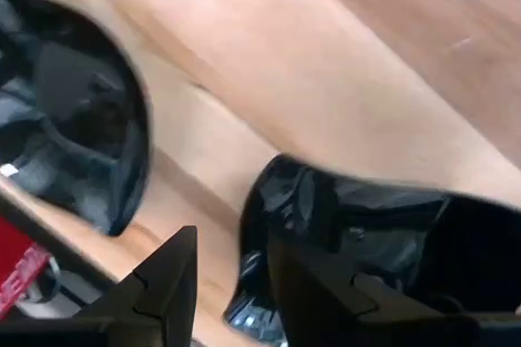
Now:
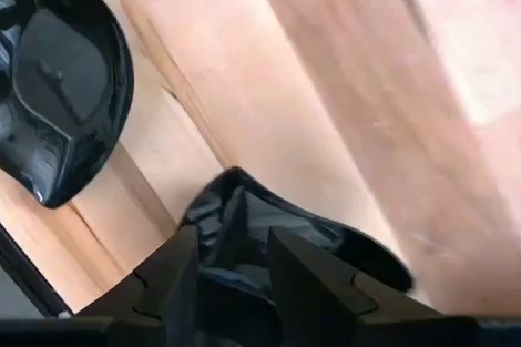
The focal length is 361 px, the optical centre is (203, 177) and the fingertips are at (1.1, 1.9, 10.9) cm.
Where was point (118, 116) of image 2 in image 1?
[145, 128]
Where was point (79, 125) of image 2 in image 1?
[116, 146]
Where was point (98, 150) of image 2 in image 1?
[138, 169]
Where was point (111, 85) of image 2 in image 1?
[132, 98]
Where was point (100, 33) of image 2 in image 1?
[100, 49]
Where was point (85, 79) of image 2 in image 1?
[107, 98]
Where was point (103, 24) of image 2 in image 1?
[99, 39]
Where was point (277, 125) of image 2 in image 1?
[330, 84]
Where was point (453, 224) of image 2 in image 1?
out of view
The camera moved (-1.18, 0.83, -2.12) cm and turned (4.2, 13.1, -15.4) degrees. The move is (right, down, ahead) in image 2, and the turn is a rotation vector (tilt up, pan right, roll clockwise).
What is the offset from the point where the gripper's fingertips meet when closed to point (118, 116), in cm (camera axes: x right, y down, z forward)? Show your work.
Same point in image 1: (145, 128)
Lens distortion: small
Without the rotation = (145, 128) rotated by (-4.2, -13.1, 15.4) degrees = (70, 127)
Shift in x = 70 - 118 = -48 px
Pixels from centre = 70 - 203 = -133 px
Depth = (focal length × move right - pixels from centre × move ahead) / shift = (361 × (-1.18) - (-133) × (-2.12)) / (-48) = (-425.98 - 281.96) / (-48) = -707.94 / (-48) = 14.7 cm
Right of the camera = (x - centre x) × depth / focal length = (118 - 203) × 14.7 / 361 = -3.5 cm
Down from the camera = (y - centre y) × depth / focal length = (116 - 177) × 14.7 / 361 = -2.5 cm
Offset = (right, down, depth) - fingertips = (-3.5, -2.5, 14.7) - (1.1, 1.9, 10.9) = (-4.6, -4.4, 3.8) cm
If I closed now, would that point be between the fingertips? no
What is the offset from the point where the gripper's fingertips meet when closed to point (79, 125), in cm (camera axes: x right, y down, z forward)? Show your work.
Same point in image 1: (116, 146)
Lens distortion: small
Without the rotation = (116, 146) rotated by (-4.2, -13.1, 15.4) degrees = (33, 136)
Shift in x = 33 - 79 = -46 px
Pixels from centre = 33 - 203 = -170 px
Depth = (focal length × move right - pixels from centre × move ahead) / shift = (361 × (-1.18) - (-170) × (-2.12)) / (-46) = (-425.98 - 360.4) / (-46) = -786.38 / (-46) = 17.1 cm
Right of the camera = (x - centre x) × depth / focal length = (79 - 203) × 17.1 / 361 = -5.9 cm
Down from the camera = (y - centre y) × depth / focal length = (125 - 177) × 17.1 / 361 = -2.5 cm
Offset = (right, down, depth) - fingertips = (-5.9, -2.5, 17.1) - (1.1, 1.9, 10.9) = (-7.0, -4.4, 6.2) cm
If I closed now, would that point be between the fingertips? no
